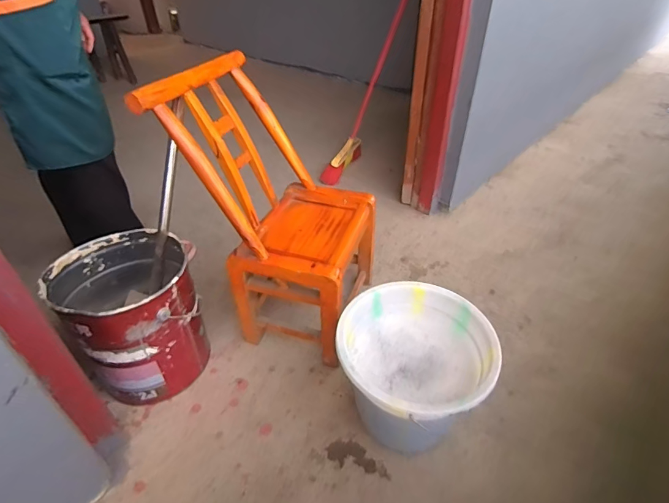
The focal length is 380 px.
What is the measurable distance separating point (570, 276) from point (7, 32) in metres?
1.744

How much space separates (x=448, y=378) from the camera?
0.795 metres

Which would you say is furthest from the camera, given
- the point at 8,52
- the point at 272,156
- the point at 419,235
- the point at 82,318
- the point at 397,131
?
the point at 397,131

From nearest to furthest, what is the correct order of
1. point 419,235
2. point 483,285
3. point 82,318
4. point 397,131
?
point 82,318 → point 483,285 → point 419,235 → point 397,131

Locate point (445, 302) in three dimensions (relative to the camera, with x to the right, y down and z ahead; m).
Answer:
(0.253, 0.116, 0.872)

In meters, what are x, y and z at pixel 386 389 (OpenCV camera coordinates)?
(0.103, 0.273, 0.762)

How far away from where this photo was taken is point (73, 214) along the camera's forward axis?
47.58 inches

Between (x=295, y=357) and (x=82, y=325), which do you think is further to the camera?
(x=295, y=357)

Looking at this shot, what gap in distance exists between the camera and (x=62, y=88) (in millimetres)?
912

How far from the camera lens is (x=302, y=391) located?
3.217 ft

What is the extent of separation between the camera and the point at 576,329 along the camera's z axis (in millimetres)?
1140

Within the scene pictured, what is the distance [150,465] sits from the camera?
83.5 cm

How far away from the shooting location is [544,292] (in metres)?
1.252

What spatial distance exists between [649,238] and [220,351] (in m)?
1.585

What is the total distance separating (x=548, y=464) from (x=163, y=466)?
838 millimetres

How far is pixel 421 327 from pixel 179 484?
621 millimetres

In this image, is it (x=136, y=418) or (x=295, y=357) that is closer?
(x=136, y=418)

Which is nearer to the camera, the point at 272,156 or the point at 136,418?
the point at 136,418

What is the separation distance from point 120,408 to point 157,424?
0.161 m

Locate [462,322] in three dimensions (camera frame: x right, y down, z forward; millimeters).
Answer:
(281, 156, 839)

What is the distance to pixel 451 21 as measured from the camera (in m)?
1.196

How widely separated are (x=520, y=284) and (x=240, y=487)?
3.364ft

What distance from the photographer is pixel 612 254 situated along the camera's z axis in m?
1.508
